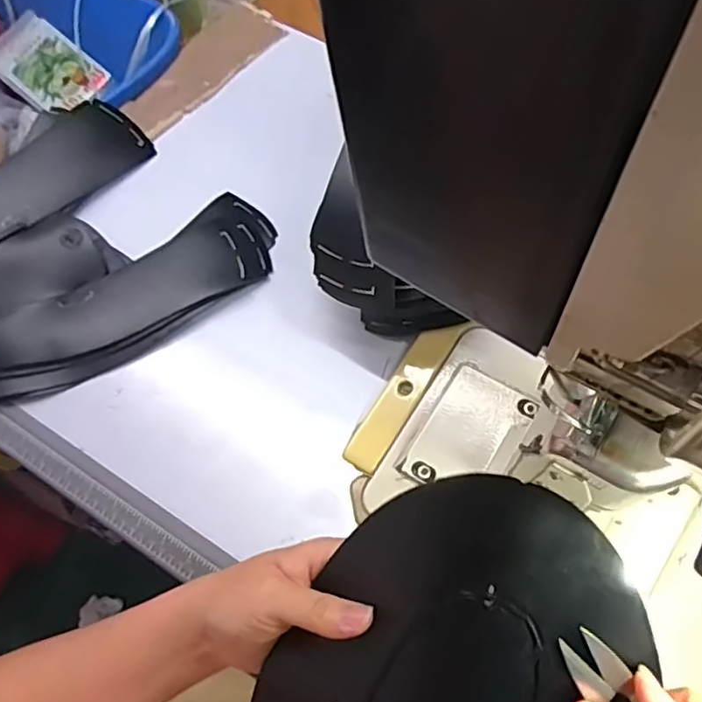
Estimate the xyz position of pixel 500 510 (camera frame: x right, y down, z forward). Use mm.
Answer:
(65, 70, 259)

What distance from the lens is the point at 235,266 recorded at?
561mm

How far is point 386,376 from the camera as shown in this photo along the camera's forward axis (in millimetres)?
515

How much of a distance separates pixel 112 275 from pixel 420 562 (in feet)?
1.375

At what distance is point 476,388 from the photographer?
0.474m

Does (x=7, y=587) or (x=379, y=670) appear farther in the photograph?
(x=7, y=587)

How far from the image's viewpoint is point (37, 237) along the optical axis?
578 mm

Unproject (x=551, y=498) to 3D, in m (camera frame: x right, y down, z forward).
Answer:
(0.086, 0.064, 0.257)

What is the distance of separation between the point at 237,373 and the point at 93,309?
138 millimetres

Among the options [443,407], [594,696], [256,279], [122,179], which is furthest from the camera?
[122,179]

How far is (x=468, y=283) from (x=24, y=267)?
1.663 feet

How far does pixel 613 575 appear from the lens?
0.245 metres

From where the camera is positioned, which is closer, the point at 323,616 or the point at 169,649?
the point at 323,616

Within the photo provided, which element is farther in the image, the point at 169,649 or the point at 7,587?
the point at 7,587

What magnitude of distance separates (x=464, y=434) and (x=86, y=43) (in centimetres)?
70.9

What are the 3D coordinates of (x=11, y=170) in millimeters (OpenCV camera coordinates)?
(-309, -160, 604)

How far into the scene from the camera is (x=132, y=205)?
62.9 cm

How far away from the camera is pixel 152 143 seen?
0.656m

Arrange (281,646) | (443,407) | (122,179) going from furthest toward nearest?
(122,179), (443,407), (281,646)

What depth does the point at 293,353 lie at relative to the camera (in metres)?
0.531

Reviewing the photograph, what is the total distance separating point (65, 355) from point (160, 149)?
0.245 m

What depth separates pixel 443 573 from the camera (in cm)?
26.1

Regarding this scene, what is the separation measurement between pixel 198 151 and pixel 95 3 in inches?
12.78
